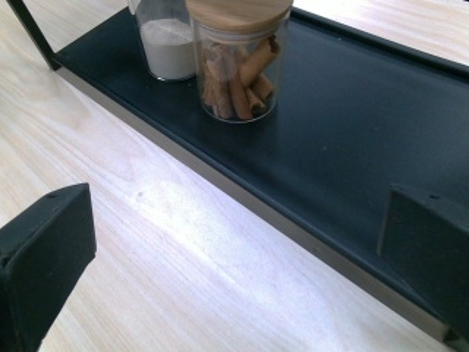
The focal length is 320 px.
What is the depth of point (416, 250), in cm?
8.2
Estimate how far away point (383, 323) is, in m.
0.178
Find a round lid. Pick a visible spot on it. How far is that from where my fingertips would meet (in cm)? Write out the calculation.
Where the fingertips would meet: at (232, 194), depth ~ 11.2 cm
Round lid: at (239, 16), depth ~ 18.4 cm
Forward = object depth - fingertip depth = 18.4 - 11.2 = 7.2 cm
Right of the fingertips ~ 1.0 cm
Down from the fingertips ~ -9.9 cm
Total distance = sqrt(forward**2 + right**2 + down**2) = sqrt(7.2**2 + 1.0**2 + (-9.9)**2) = 12.3 cm
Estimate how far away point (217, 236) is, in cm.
21.4
